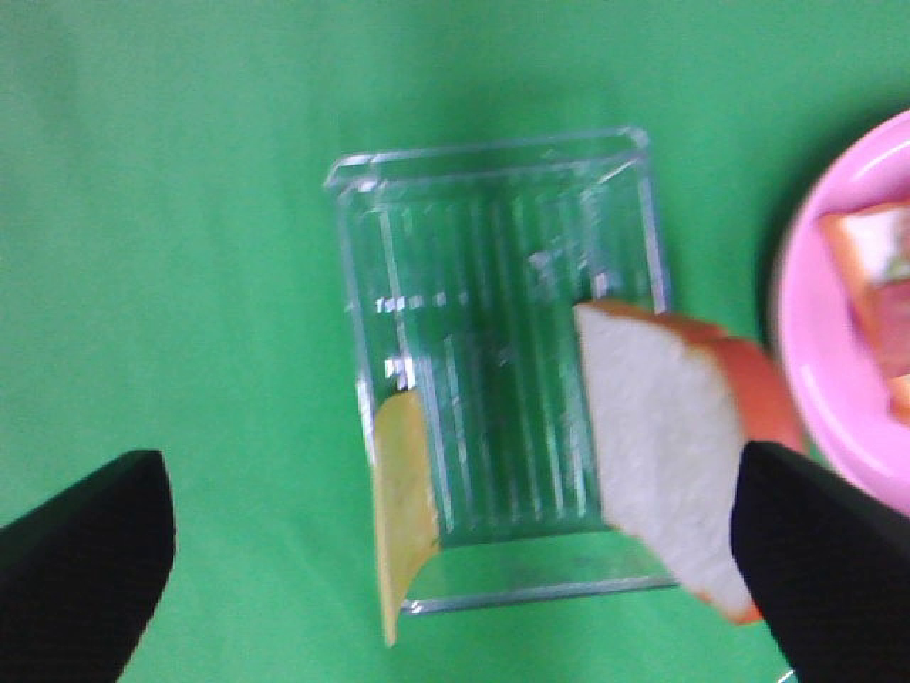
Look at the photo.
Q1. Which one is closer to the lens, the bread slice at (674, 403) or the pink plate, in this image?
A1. The bread slice

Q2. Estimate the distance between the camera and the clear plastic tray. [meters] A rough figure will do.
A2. 0.34 meters

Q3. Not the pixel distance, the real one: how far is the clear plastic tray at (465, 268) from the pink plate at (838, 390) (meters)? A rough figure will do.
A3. 0.19 meters

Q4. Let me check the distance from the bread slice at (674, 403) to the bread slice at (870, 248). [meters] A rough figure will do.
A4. 0.15 meters

